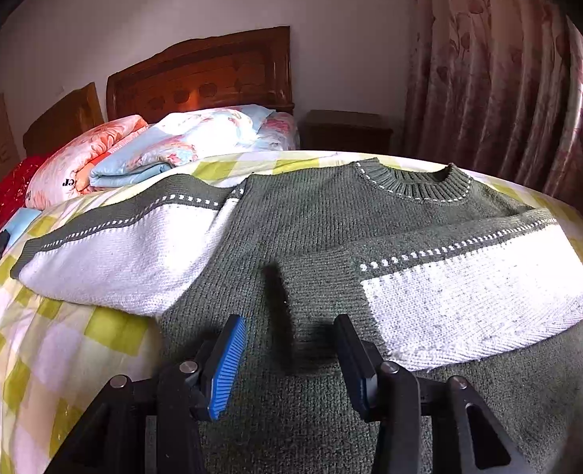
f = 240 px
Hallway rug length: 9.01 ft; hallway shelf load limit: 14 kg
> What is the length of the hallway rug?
9.01 ft
> What is the distance between the camera and the green knit sweater seen at <309, 233>? Tell me briefly.
About 192 mm from the camera.
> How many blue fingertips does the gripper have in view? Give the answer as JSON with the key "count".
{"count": 2}
> Estimate how far from the lens the dark nightstand seen at <345, 131> is. Answer in a sentence.
It's 1249 mm away.
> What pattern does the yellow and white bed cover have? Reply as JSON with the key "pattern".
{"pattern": "checked"}
> So how far away from us is the wooden headboard seen at <202, 78> in this picture? Tell me briefly.
1280 mm or so.
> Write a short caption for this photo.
Robot gripper over a sweater on a bed
